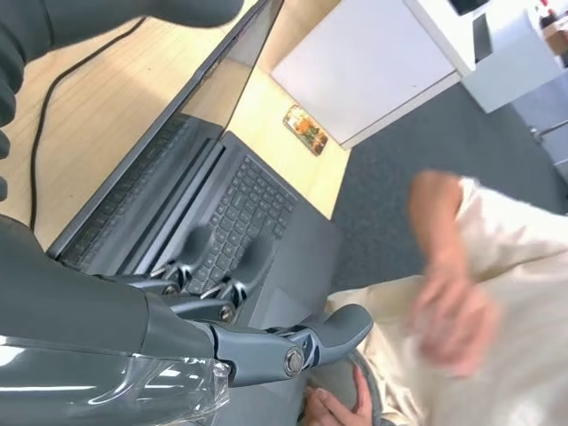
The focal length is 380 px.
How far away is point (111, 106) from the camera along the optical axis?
1.511 feet

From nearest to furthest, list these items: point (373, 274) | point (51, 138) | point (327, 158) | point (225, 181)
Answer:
point (51, 138) < point (225, 181) < point (327, 158) < point (373, 274)

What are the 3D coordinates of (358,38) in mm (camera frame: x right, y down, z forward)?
(114, -269, 597)

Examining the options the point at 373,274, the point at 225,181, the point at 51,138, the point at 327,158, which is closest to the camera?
the point at 51,138

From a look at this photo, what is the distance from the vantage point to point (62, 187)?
0.394m

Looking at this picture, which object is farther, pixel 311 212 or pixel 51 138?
pixel 311 212

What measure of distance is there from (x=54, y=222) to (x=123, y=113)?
16.5 cm

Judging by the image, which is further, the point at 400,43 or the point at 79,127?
the point at 400,43

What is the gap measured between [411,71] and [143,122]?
41.3cm

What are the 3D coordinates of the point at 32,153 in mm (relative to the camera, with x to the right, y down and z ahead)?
(-264, -63, 387)

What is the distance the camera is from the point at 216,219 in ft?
1.595

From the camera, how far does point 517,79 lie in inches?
131.87

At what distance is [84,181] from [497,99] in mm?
3895

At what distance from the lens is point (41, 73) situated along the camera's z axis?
416 millimetres

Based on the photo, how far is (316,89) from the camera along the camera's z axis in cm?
67.8

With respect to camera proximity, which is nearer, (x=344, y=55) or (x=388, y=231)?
(x=344, y=55)

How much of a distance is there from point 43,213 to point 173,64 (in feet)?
0.942

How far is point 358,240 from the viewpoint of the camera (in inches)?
77.19

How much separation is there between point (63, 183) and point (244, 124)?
0.947 ft

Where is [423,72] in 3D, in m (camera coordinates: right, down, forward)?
(0.216, -0.218, 0.604)

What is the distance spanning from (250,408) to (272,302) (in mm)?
132

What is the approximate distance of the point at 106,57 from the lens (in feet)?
1.566

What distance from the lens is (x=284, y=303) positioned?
52.1 centimetres
